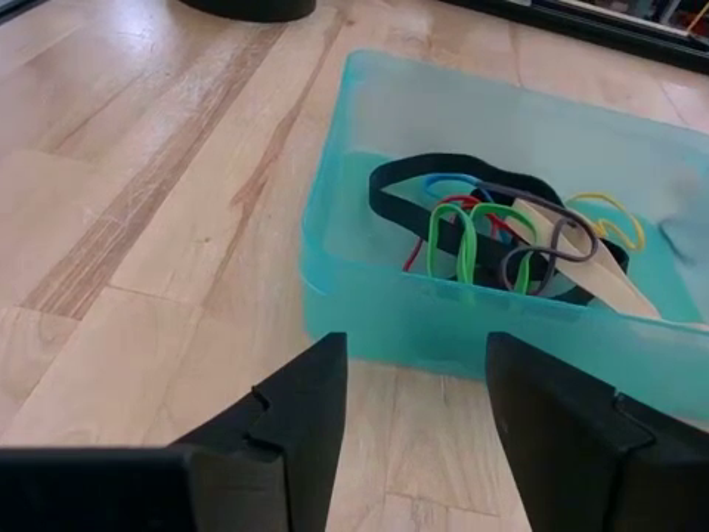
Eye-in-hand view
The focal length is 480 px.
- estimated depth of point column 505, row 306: 18.3 cm
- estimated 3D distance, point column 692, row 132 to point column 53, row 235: 38.0 cm
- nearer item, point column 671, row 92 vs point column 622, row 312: point column 622, row 312
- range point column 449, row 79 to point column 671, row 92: 40.3 cm
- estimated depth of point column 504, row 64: 50.3 cm
